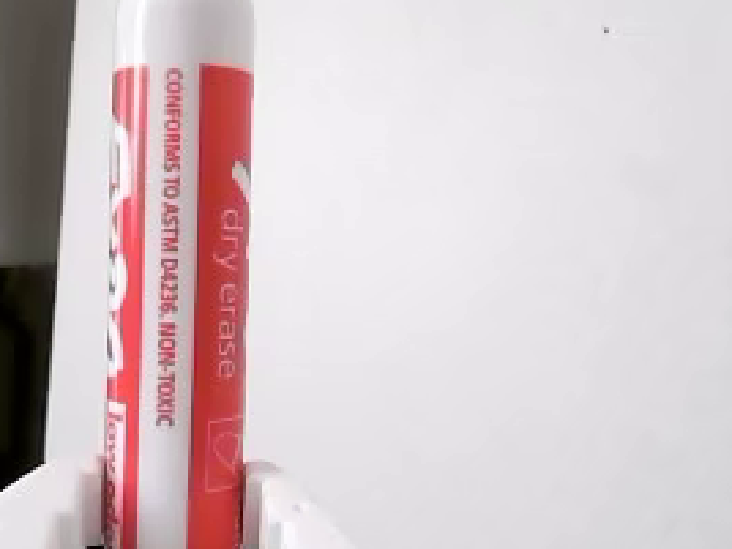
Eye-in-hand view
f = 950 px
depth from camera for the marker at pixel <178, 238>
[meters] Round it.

0.14 m from the camera.

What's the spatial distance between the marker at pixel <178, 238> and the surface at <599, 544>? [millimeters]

I get 156 mm.

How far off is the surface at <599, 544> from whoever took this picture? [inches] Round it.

The depth is 10 in.

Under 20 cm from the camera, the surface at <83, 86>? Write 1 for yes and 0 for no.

0

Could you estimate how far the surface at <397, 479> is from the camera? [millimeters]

The camera is 308 mm from the surface at <397, 479>.

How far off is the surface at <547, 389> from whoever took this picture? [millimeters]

260 mm.

